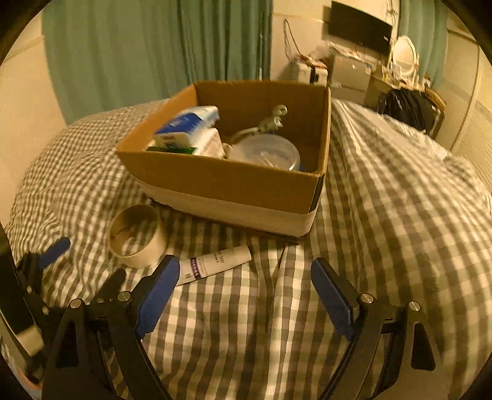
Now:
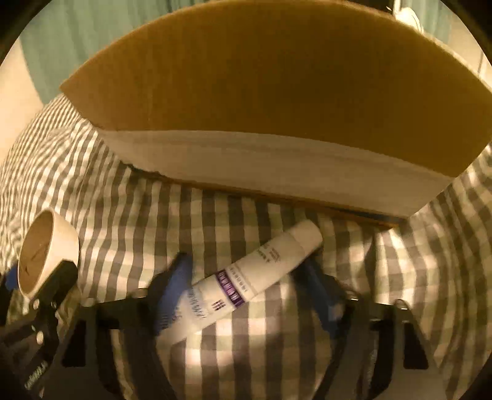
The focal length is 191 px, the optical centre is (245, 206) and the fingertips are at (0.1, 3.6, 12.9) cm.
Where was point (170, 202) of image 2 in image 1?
[173, 221]
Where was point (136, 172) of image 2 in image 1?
[154, 203]
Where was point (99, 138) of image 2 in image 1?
[126, 173]
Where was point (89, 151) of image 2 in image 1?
[118, 180]
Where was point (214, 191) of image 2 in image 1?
[198, 219]
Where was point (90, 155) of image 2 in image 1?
[119, 184]
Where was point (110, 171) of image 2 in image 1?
[136, 199]
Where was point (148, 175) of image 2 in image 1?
[162, 205]
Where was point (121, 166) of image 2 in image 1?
[144, 196]
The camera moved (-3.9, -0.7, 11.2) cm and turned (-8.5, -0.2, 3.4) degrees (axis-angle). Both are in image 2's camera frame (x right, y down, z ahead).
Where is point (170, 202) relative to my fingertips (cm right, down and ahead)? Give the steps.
Same point in image 1: (173, 221)
Lens distortion: small
Without the rotation = (173, 221) rotated by (8.5, 0.2, -3.4) degrees = (174, 197)
Shift in y = 197 − 202 = -5 px, too small to triangulate
Depth ≈ 14.2 cm
Right of the camera ≈ -5.9 cm
Down from the camera ≈ -0.4 cm
From the fingertips = (right, down, depth) − fingertips = (-5.9, -0.4, 14.2) − (0.1, 3.6, 12.9) = (-6.0, -4.0, 1.3) cm
If I closed now, would that point be between the fingertips? no
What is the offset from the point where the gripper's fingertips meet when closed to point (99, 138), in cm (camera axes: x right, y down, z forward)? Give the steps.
Same point in image 1: (126, 173)
Lens distortion: too large to triangulate
Depth ≈ 19.1 cm
Right of the camera ≈ -20.1 cm
Down from the camera ≈ -9.3 cm
From the fingertips = (right, down, depth) − fingertips = (-20.1, -9.3, 19.1) − (0.1, 3.6, 12.9) = (-20.2, -12.9, 6.2) cm
If I closed now, would that point be between the fingertips? no
